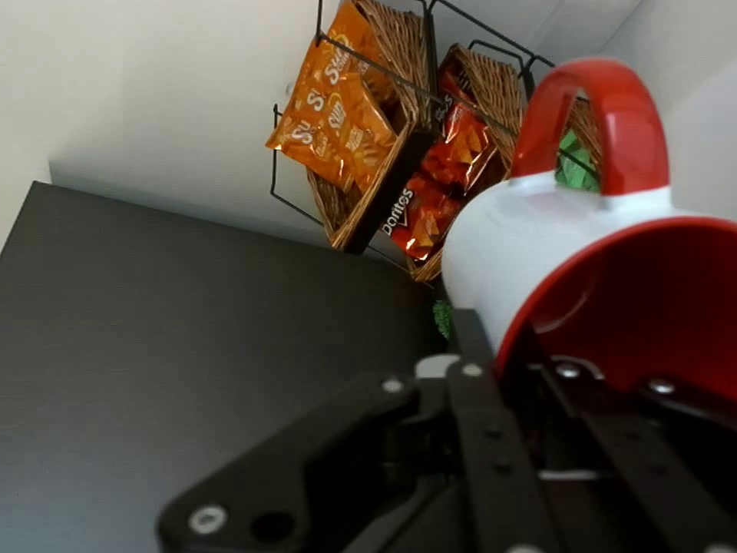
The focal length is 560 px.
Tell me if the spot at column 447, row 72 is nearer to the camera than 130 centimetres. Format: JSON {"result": true}
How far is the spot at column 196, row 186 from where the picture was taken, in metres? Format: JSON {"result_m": 1.147}
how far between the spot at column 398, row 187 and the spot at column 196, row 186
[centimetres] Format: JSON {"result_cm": 56.2}
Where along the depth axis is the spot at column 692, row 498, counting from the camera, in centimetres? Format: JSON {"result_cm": 7.6}
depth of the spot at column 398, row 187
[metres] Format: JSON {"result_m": 0.745}
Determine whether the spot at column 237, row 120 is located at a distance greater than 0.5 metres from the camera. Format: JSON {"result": true}
